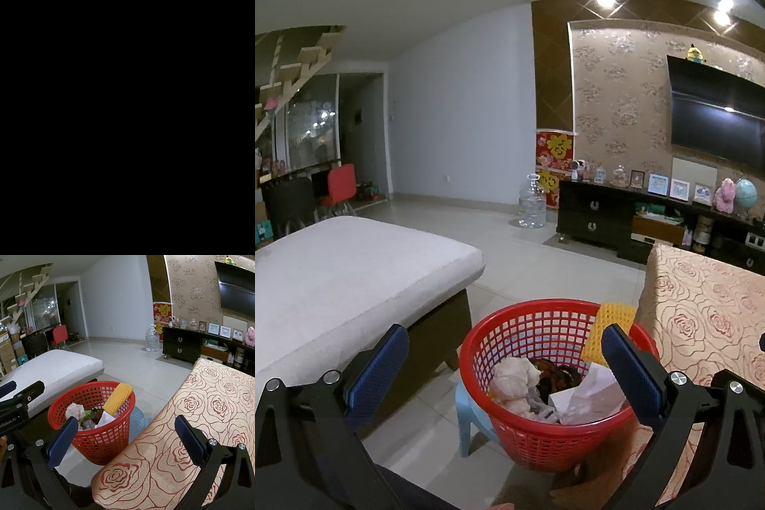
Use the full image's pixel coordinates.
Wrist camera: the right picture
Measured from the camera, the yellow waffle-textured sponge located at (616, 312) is 26.6 centimeters away.
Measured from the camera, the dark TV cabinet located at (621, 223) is 140.7 centimeters away.
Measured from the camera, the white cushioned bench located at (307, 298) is 34.2 centimeters away.
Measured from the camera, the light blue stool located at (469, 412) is 35.1 centimeters away.
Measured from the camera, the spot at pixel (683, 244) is 136.7 centimeters away.
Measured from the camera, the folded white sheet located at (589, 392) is 22.9 centimeters away.
